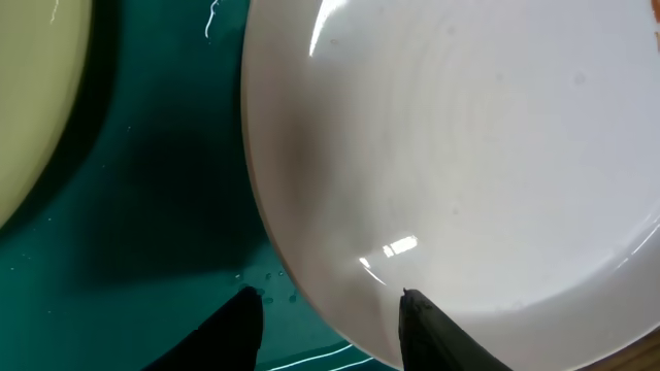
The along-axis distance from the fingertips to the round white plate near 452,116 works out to three centimetres.
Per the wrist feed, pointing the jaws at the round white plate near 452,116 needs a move up.
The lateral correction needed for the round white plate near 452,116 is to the right.
